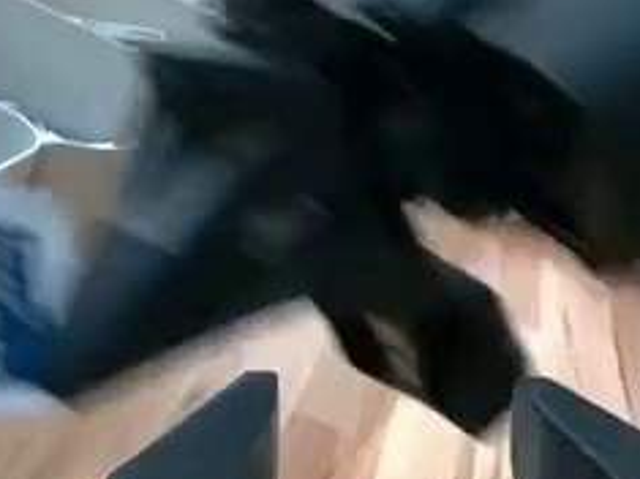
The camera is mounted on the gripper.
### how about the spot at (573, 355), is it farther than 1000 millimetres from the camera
no

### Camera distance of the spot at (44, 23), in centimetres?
49.4 centimetres

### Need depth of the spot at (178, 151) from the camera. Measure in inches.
7.2 inches

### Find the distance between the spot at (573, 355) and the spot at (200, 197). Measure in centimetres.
43.4 centimetres

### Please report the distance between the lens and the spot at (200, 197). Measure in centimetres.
17.5 centimetres

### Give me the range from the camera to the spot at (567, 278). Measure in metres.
0.677 metres

